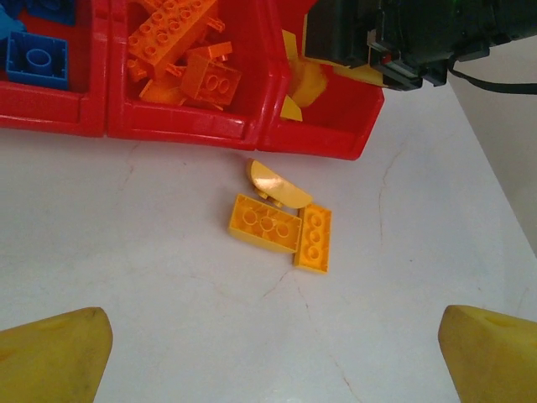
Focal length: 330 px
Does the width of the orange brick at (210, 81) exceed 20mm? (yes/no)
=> Yes
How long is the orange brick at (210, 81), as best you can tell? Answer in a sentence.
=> My estimate is 46mm.
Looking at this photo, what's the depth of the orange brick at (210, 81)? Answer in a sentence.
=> The orange brick at (210, 81) sits about 275mm away.
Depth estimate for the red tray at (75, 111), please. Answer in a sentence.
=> I'd estimate 216mm.
